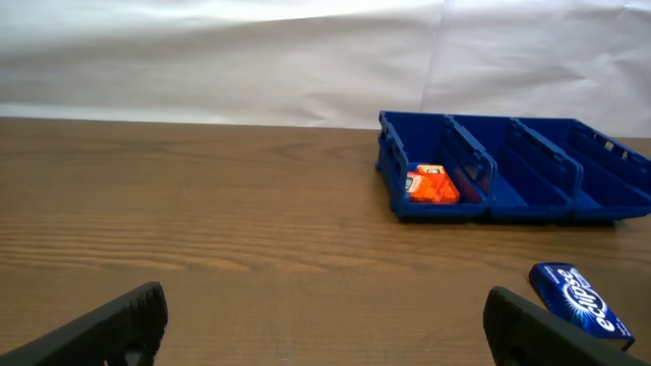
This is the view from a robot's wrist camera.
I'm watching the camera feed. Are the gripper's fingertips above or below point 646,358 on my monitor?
above
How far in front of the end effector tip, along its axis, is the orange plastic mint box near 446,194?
27.7 cm
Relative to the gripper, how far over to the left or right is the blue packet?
right: 20.1 cm
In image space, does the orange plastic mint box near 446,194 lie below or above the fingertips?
above
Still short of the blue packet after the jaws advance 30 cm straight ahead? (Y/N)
N
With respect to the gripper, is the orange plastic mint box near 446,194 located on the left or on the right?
right
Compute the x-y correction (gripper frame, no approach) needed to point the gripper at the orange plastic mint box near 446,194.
right: 13.1 cm, then down: 10.9 cm
